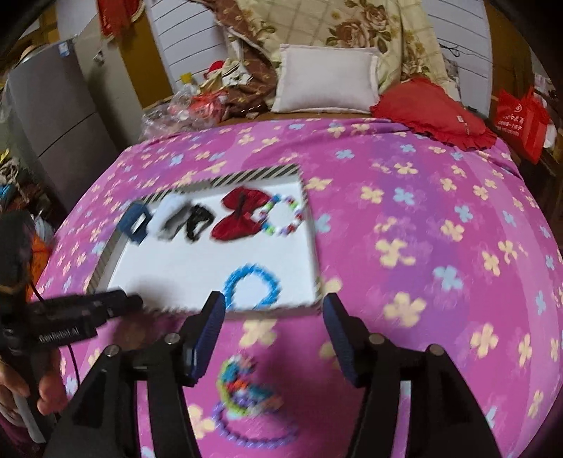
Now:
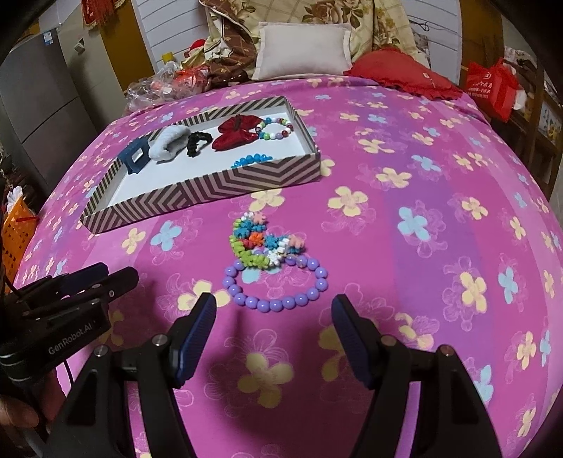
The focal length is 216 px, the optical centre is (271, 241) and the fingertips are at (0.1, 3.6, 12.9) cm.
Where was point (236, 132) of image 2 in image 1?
[237, 219]
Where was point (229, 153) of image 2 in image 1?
[228, 250]
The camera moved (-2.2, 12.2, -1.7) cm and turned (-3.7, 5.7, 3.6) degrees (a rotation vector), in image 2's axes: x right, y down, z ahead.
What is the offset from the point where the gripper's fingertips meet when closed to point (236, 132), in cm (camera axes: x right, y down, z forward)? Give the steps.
In image 1: (237, 219)
Lens distortion: too large to triangulate
Estimated depth ≈ 28.8 cm
Right of the camera ≈ -5.3 cm
Down from the camera ≈ -16.0 cm
Offset = (right, down, depth) − fingertips = (-5.3, -16.0, 28.8) − (0.1, 3.6, 12.9) = (-5.4, -19.6, 15.9) cm
Would the fingertips close on that exact spot? no
